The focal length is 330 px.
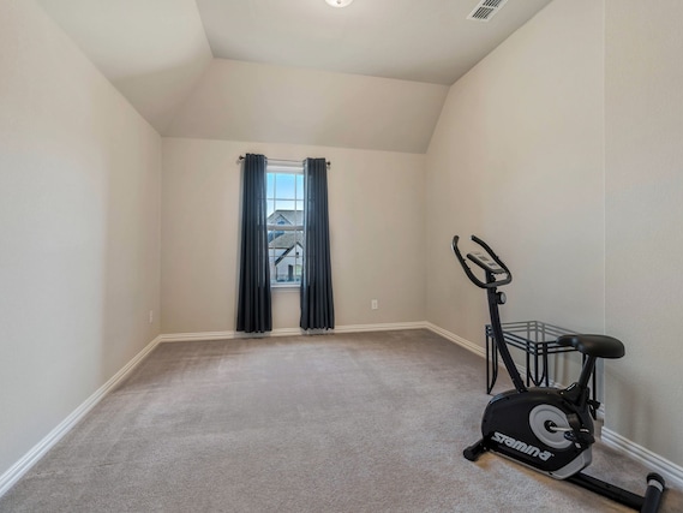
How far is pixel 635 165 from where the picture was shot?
1623mm

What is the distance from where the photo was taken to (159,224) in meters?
3.67

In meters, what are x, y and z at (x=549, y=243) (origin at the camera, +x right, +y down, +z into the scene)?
(1.54, -0.10, 2.41)

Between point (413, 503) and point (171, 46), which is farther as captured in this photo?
point (171, 46)

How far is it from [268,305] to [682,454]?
3400mm

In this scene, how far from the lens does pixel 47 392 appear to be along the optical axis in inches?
69.4

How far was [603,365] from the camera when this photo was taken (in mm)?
1911

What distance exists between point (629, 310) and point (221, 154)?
389 centimetres

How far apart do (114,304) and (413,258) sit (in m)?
3.27

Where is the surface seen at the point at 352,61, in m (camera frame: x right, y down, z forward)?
(0.10, -1.88, 3.16)

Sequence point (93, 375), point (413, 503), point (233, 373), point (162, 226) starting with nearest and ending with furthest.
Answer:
point (413, 503) < point (93, 375) < point (233, 373) < point (162, 226)

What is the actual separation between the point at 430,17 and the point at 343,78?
116 centimetres

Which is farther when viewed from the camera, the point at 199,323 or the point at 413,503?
the point at 199,323

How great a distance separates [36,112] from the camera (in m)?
1.67

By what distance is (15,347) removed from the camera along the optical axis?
1540 millimetres

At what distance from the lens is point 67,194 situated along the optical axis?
6.42 feet

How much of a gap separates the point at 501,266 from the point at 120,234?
2.86m

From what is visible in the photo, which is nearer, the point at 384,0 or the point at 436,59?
the point at 384,0

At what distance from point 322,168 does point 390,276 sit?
1629 mm

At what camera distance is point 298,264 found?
422 cm

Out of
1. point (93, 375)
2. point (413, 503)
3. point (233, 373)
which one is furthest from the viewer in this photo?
point (233, 373)

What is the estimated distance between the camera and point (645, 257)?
62.5 inches

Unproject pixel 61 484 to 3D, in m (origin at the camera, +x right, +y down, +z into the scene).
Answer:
(-1.25, 1.02, 1.47)
